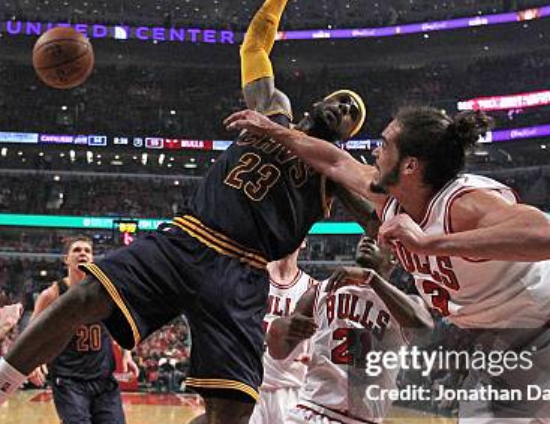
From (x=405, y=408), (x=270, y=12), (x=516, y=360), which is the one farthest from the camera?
(x=405, y=408)

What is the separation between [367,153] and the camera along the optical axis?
112 ft

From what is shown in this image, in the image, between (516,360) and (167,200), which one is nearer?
(516,360)

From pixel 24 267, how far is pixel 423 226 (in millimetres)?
33376

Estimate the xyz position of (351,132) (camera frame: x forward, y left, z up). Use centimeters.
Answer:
(451, -38, 39)

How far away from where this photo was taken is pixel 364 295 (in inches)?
181

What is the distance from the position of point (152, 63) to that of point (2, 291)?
11.1 meters

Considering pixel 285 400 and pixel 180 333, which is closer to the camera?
pixel 285 400

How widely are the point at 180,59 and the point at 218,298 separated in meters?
34.0

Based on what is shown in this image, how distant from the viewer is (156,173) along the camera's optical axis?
37349 millimetres

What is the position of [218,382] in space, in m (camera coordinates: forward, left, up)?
(3.82, 0.24, -0.73)

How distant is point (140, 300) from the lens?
376 centimetres

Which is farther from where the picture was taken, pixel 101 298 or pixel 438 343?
pixel 438 343

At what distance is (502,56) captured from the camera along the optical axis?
1344 inches

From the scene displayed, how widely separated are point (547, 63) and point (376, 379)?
3084 cm

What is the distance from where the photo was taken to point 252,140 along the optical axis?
4.20 m

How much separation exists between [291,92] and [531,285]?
33.5 metres

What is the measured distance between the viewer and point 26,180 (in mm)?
36276

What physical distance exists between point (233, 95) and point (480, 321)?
33.6 meters

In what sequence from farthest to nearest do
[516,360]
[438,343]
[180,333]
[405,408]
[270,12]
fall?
[180,333] → [405,408] → [438,343] → [270,12] → [516,360]

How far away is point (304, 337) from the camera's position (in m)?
4.16

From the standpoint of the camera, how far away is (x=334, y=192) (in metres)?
4.28

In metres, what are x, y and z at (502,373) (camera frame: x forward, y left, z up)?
(3.37, -0.86, -0.61)
